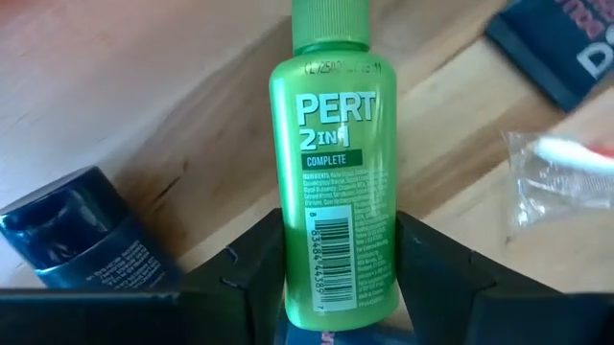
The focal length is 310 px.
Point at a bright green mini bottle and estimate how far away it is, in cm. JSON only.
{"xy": [334, 164], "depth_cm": 7.9}
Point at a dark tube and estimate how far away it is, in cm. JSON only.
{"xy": [78, 225], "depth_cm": 8.2}
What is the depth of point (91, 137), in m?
0.097
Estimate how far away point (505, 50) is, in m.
0.104
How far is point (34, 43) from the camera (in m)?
0.090
